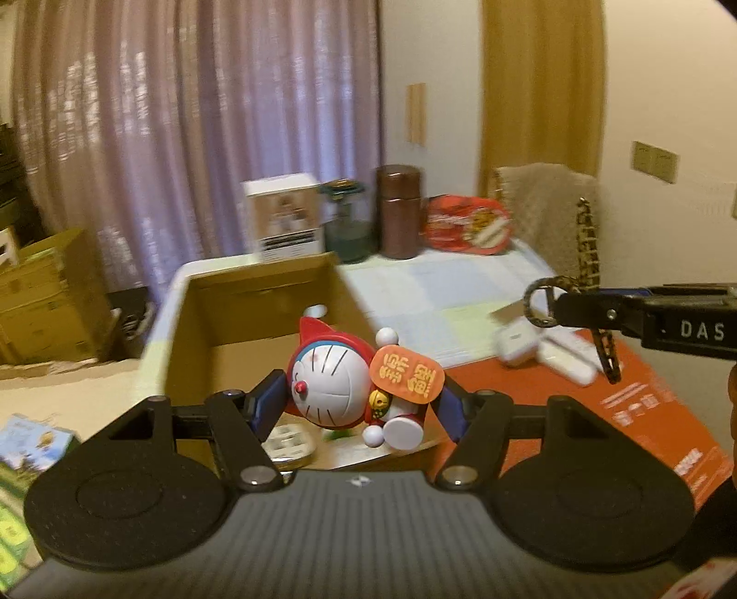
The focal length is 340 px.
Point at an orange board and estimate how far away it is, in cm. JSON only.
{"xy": [403, 373], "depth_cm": 12.9}
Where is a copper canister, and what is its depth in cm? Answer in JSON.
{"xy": [400, 207], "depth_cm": 69.5}
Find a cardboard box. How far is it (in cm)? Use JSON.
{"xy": [280, 208], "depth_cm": 61.6}
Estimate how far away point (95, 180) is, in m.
1.203
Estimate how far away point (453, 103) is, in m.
0.839
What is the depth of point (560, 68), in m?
0.687
